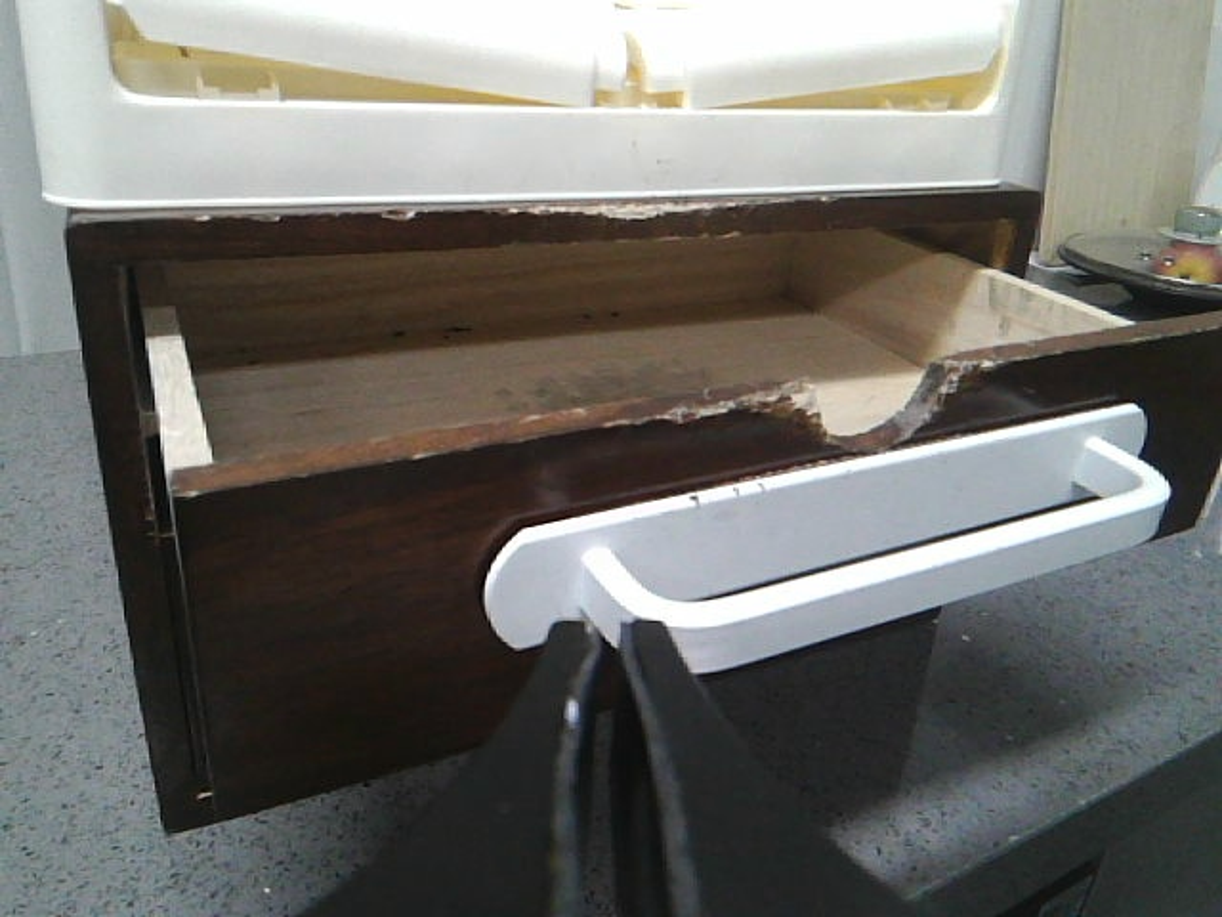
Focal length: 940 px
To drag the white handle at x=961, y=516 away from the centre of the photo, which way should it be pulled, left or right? right
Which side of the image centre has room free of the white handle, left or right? left
